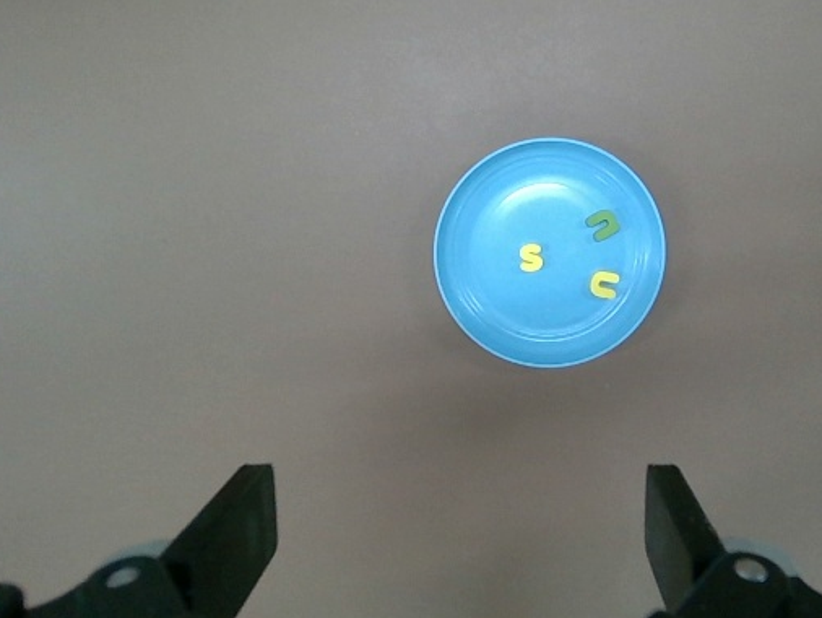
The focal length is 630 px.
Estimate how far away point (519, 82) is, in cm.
54.5
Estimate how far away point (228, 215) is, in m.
0.560
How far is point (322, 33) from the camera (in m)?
0.542
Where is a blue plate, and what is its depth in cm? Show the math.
Position in the image: (549, 256)
Endpoints: (434, 252), (665, 252)
Span in pixels = 665 − 434 = 231 px
Physical span ≈ 19.7 cm
Depth = focal length × physical span / span in pixels = 630 × 19.7 / 231 = 53.7 cm
